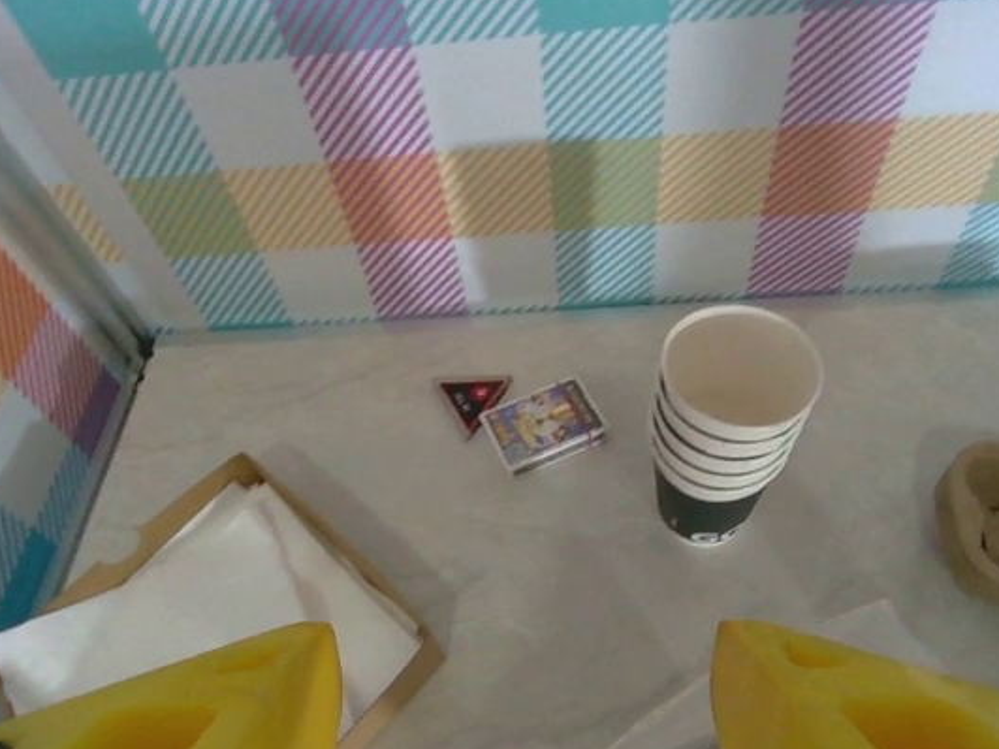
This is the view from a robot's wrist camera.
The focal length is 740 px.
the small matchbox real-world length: 9 cm.
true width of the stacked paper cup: 8 cm.
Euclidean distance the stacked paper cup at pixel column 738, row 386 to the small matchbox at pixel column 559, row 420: 20 cm.
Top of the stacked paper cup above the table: 18 cm.
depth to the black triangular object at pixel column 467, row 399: 63 cm.
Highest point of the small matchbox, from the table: 2 cm.
